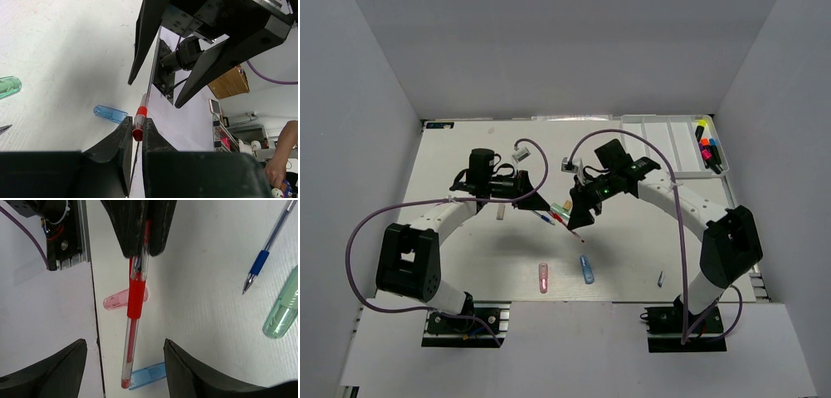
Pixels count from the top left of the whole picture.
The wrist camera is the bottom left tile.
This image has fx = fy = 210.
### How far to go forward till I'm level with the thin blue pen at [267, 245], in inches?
5.6

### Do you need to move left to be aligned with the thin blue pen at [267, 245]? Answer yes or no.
no

